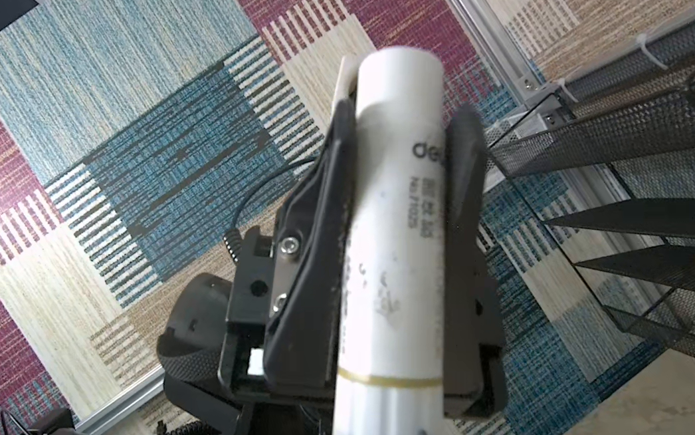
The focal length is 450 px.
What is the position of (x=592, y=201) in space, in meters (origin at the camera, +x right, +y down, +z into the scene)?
(0.374, -0.023, 0.720)

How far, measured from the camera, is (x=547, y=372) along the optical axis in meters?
0.733

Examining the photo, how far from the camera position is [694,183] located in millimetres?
567

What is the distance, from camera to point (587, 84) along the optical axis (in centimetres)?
56.6

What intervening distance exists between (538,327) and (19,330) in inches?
31.36

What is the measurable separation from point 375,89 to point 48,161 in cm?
70.6

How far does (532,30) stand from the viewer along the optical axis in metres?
0.648

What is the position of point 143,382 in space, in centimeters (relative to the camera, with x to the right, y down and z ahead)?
(-30.7, 23.0, 65.4)

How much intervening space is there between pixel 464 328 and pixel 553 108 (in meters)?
0.594

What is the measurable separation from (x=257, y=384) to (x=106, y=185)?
0.609 m

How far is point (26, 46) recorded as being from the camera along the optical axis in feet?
2.114

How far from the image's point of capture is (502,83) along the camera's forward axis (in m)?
0.727

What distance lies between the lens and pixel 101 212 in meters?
0.657

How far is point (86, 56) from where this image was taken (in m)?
0.655

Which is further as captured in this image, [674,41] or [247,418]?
[674,41]

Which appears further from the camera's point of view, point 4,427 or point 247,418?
point 4,427

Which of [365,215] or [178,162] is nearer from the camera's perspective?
[365,215]
